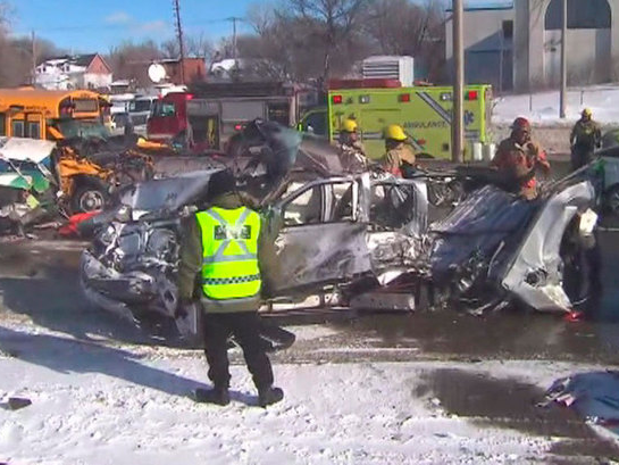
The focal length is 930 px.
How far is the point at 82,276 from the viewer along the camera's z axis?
883 cm

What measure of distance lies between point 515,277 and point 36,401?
14.3 ft

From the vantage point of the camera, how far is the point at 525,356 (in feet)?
24.7

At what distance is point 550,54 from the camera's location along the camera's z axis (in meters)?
58.6

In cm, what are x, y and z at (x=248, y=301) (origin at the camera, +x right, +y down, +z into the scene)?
(-39, 44, 596)

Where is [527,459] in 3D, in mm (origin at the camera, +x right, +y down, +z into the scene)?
(1240, 1292, 5298)

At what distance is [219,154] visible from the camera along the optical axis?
1346 cm

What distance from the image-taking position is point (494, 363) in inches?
286

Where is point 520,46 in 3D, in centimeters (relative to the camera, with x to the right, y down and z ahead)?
(1335, -1177, 5887)

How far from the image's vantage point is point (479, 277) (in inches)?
348

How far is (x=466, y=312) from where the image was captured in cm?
897

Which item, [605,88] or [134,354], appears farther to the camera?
[605,88]

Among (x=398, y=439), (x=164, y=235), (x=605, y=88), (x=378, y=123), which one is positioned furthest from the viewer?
(x=605, y=88)

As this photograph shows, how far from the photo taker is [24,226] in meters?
14.7

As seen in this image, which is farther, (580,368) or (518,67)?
(518,67)

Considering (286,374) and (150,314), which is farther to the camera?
(150,314)

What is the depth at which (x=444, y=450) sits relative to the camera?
17.9ft

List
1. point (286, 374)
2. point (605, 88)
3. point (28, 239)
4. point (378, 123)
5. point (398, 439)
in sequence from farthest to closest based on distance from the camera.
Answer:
point (605, 88) > point (378, 123) > point (28, 239) > point (286, 374) > point (398, 439)

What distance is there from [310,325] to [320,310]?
0.56ft

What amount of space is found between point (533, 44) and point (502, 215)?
52.6m

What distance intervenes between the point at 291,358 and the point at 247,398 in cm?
121

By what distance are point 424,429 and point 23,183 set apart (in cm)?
1034

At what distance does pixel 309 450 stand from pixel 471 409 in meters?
1.31
